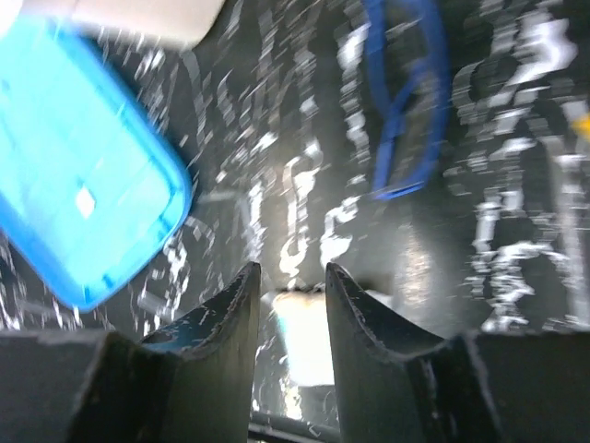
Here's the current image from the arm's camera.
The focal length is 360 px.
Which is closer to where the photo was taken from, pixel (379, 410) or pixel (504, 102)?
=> Comparing pixel (379, 410) with pixel (504, 102), the nearer to the camera is pixel (379, 410).
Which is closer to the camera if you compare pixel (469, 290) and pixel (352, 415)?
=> Pixel (469, 290) and pixel (352, 415) differ in depth, and the closer of them is pixel (352, 415).
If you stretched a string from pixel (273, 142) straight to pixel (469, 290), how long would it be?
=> The Euclidean distance from pixel (273, 142) to pixel (469, 290) measures 0.201 meters.
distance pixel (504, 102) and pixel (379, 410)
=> Pixel (379, 410) lies at a distance from pixel (504, 102) of about 0.253 meters.
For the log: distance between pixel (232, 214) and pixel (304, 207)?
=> Pixel (232, 214) and pixel (304, 207) sit about 0.071 meters from each other.
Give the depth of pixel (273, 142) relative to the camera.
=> In camera coordinates, pixel (273, 142) has a depth of 0.306 meters.
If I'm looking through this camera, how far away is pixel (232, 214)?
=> From the look of it, pixel (232, 214) is 0.337 meters from the camera.
